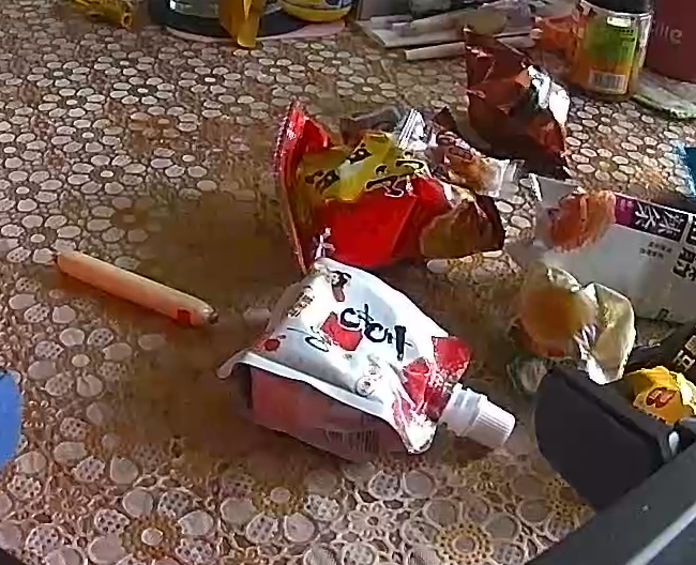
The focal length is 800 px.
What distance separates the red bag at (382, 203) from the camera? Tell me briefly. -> Close to 0.354 metres.
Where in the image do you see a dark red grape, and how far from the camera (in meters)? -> I can't see the dark red grape here.
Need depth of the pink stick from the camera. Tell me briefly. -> Roughly 0.339 metres from the viewpoint.
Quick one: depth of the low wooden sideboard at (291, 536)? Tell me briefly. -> I can't tell, because I don't see any low wooden sideboard.
